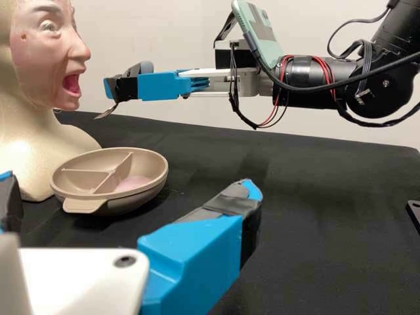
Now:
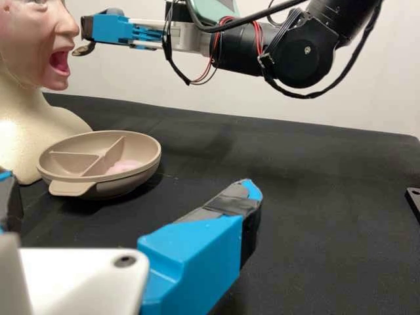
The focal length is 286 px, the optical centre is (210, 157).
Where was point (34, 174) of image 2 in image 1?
[47, 191]
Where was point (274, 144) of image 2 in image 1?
[277, 157]
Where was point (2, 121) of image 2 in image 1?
[16, 140]
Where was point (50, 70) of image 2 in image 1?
[63, 92]
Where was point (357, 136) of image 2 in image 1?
[358, 149]
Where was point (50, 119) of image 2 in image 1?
[61, 137]
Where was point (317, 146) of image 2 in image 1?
[319, 159]
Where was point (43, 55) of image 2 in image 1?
[56, 78]
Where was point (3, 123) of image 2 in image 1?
[17, 143]
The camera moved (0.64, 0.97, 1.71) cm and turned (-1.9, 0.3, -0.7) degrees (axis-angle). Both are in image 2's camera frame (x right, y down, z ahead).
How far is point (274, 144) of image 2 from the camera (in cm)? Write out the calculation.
Match in image 1: (277, 157)
Lens distortion: small
Corrected for the turn = (277, 157) rotated by (1.9, -0.3, 0.7) degrees = (276, 148)
Parallax in y = 148 - 144 = 4 px, too small to triangulate
Depth by eye ≈ 59.7 cm
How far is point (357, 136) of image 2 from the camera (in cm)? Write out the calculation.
Match in image 1: (358, 149)
Lens distortion: small
Corrected for the turn = (358, 149) rotated by (1.9, -0.3, 0.7) degrees = (356, 141)
Parallax in y = 141 - 136 = 5 px, too small to triangulate
Depth by eye ≈ 63.8 cm
